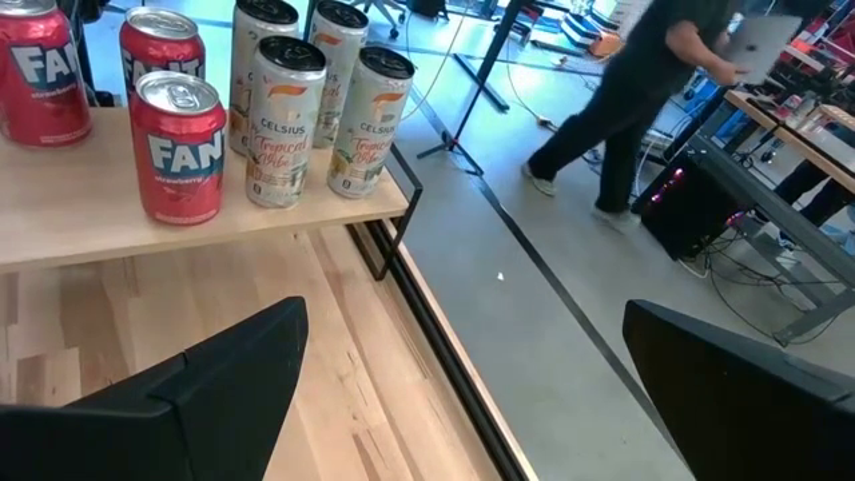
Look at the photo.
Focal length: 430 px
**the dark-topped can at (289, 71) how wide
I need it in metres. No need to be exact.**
About 0.05 metres.

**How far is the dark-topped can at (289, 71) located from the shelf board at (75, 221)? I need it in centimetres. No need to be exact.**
Best guess: 22 centimetres.

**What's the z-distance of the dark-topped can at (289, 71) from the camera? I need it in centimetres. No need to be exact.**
34 centimetres, roughly.

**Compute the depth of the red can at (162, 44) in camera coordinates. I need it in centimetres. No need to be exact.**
Approximately 36 centimetres.

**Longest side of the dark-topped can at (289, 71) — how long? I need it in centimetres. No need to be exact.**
Somewhere around 16 centimetres.

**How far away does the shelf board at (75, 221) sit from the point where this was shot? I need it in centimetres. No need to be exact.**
That's 35 centimetres.

